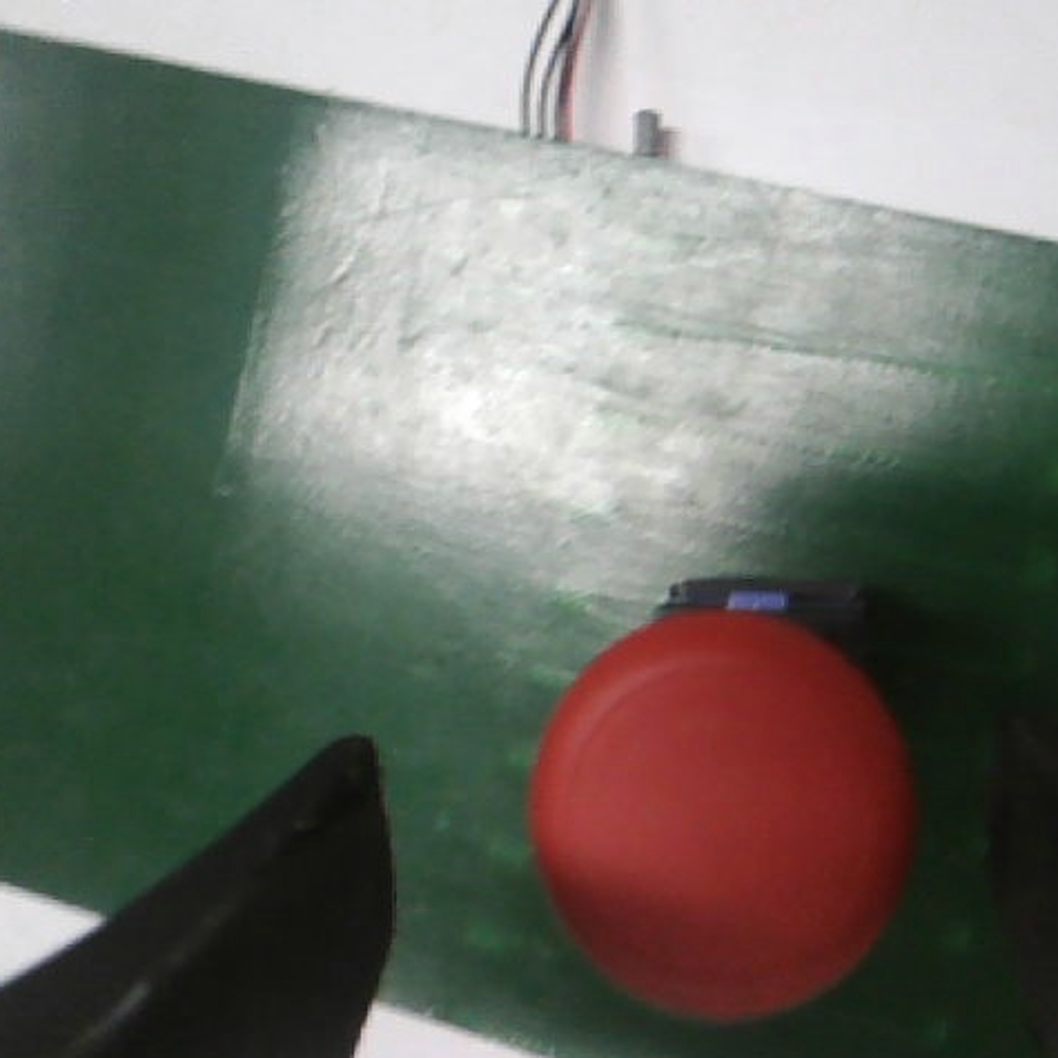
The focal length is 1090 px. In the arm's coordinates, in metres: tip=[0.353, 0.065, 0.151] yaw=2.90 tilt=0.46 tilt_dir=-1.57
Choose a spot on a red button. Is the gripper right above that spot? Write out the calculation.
Red button: at (722, 789)
Where the gripper would land: (702, 809)
Gap right in the picture ≈ 0.004 m
Gap up in the picture ≈ 0.005 m
Picture right, in the arm's axes = (cos(yaw), sin(yaw)) = (cos(2.90), sin(2.90)) = (-0.971, 0.239)
Picture up, in the arm's axes = (-sin(yaw), cos(yaw)) = (-0.239, -0.971)
Move = gap right × picture right + gap up × picture up = 0.004 × (-0.971, 0.239) + 0.005 × (-0.239, -0.971) = (-0.005, -0.004) m
Goal = tip + move = (0.353, 0.065) + (-0.005, -0.004) = (0.348, 0.061) m
Length of the move = √((-0.005)² + (-0.004)²) = 0.006 m
Lined up (within 0.02 m)? 0.006 < 0.02, so yes
